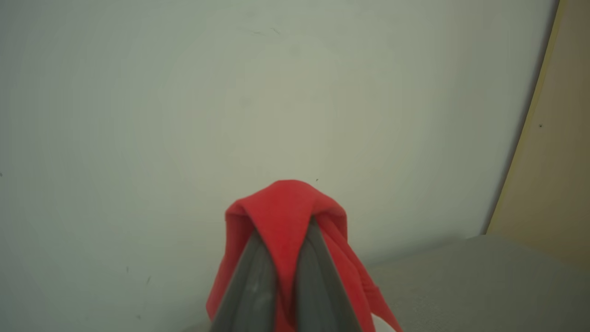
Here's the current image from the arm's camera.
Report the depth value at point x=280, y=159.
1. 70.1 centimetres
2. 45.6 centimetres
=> 2
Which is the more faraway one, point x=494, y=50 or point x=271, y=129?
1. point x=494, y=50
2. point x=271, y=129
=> 1
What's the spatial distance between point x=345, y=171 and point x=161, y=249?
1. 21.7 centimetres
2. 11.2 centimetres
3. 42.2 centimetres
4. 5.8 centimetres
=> 3
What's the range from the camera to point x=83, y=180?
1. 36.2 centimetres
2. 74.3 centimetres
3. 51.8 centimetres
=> 1
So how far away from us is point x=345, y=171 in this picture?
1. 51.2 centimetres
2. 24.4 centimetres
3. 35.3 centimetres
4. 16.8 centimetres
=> 1
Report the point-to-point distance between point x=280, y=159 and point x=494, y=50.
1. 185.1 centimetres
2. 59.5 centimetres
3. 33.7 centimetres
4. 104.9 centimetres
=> 2
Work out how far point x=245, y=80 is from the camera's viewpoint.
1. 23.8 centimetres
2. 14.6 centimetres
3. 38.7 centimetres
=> 3
